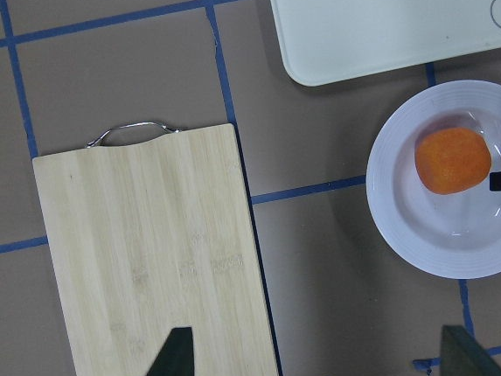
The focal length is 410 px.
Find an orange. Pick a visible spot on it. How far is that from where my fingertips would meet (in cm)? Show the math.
Where the fingertips would meet: at (313, 336), depth ≈ 16.0 cm
Orange: at (453, 158), depth ≈ 41.6 cm
Forward = object depth − fingertip depth = 41.6 − 16.0 = 25.6 cm
Right of the fingertips ≈ 16.3 cm
Down from the fingertips ≈ -9.1 cm
Distance = √(forward² + right² + down²) = √(25.6² + 16.3² + (-9.1)²) = 31.7 cm
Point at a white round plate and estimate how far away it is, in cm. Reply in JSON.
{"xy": [475, 233], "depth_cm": 47.8}
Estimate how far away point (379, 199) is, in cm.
45.9
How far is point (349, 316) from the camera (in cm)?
49.8
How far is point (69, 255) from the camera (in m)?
0.484
